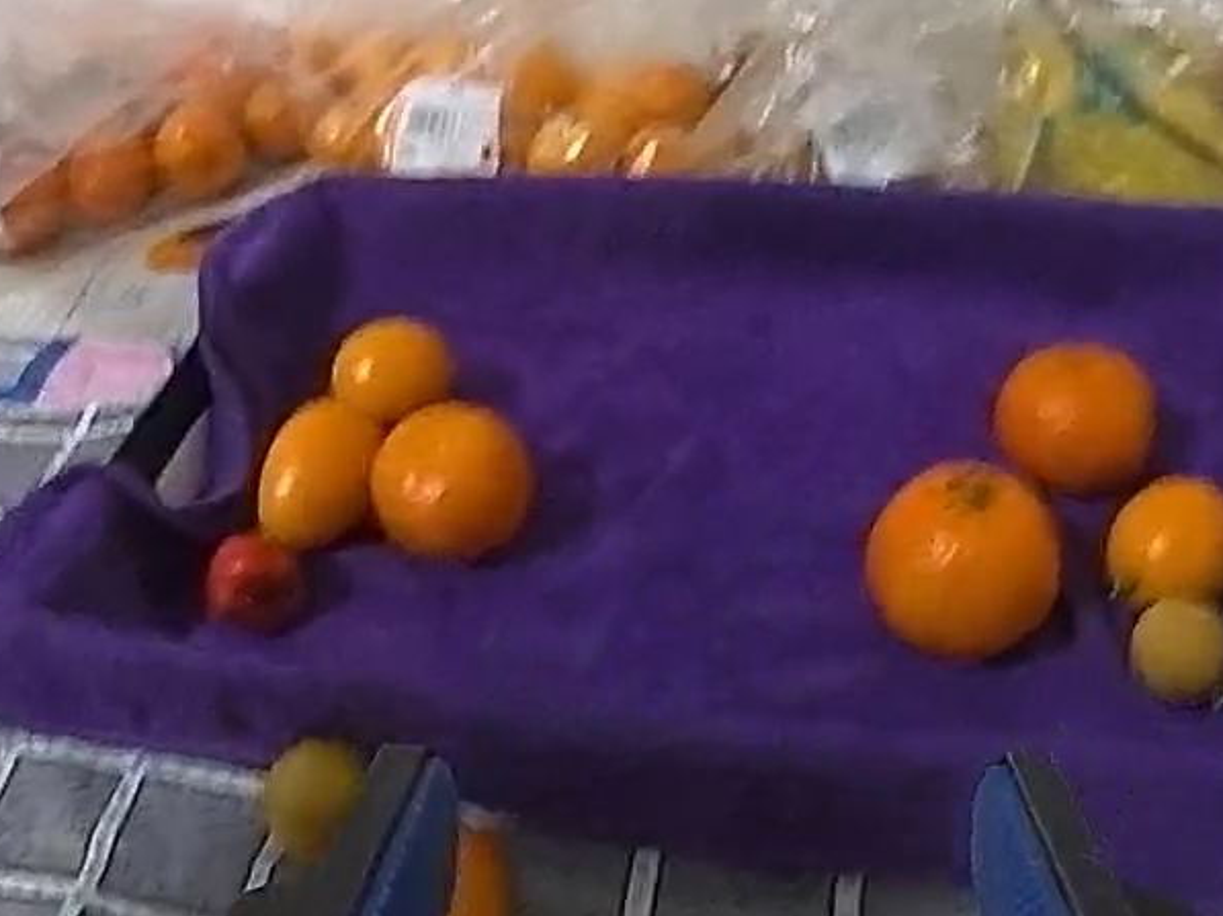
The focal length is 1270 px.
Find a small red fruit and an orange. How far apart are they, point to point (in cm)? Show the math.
Small red fruit: pixel (252, 585), depth ≈ 29.6 cm
Orange: pixel (957, 556), depth ≈ 27.0 cm
Difference in the image plane ≈ 16.6 cm
Depth difference = 29.6 − 27.0 = 2.6 cm
Straight-line distance = √(difference in the image plane² + depth difference²) = √(16.6² + 2.6²) = 16.8 cm
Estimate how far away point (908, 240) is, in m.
0.383
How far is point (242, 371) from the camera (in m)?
0.353
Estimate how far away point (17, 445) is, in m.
0.372
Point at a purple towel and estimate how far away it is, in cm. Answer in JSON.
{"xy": [718, 371], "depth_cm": 37.1}
